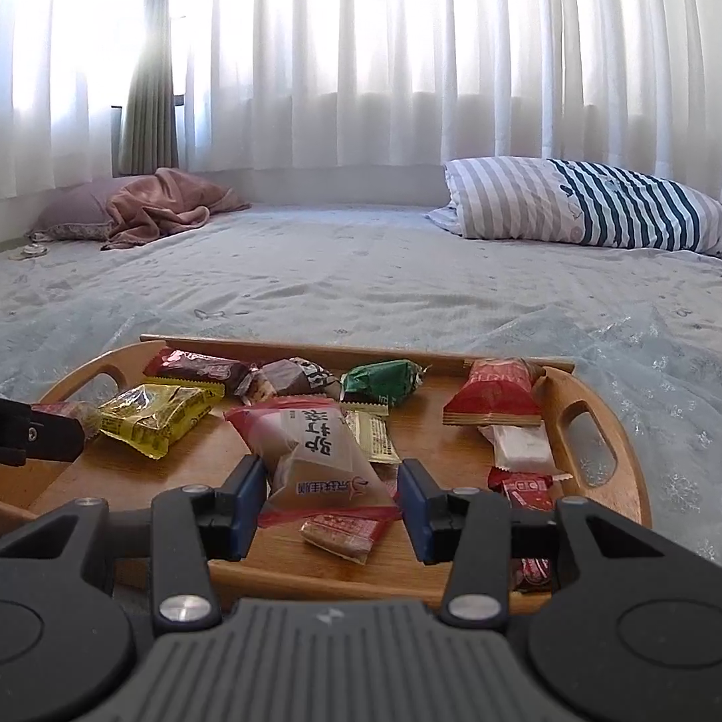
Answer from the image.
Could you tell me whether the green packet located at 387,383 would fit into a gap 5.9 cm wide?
yes
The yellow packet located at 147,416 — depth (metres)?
0.306 m
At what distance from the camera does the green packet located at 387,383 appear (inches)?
13.6 in
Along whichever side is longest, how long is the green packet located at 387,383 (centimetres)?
5.6 cm
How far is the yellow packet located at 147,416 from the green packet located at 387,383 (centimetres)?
16.5 cm
